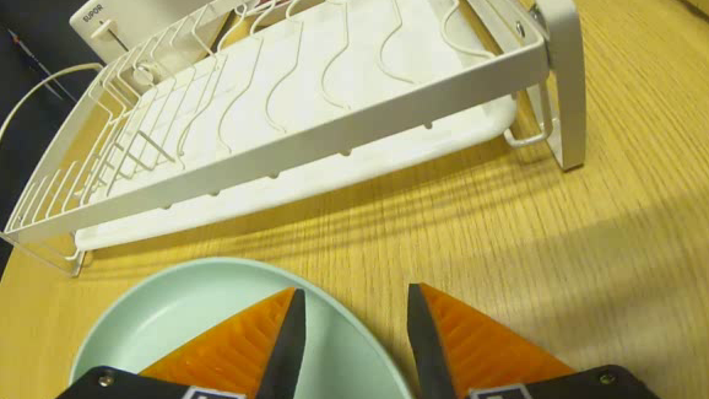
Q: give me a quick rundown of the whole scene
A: A white wire rack with a white tray under it stands on a light wood-grain surface. A pale green round dish sits in front of it, partly behind the gripper's orange and black fingers. Part of a white item marked SUPOR shows at the top left.
Q: Check which of the point at (622,176) and the point at (578,76) is farther from the camera. Answer in a sentence.
A: Between the point at (622,176) and the point at (578,76), the more distant from the lens is the point at (622,176).
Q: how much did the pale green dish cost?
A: Can't tell, nothing in the photo shows its price.
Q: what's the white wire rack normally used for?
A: holding and drying dishes
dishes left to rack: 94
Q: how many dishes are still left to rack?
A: 94 dishes
Q: How far does the point at (622,176) sit from the point at (88,278)? Roughly is fine. Answer in a sentence.
A: The Euclidean distance from the point at (88,278) to the point at (622,176) measures 38 cm.
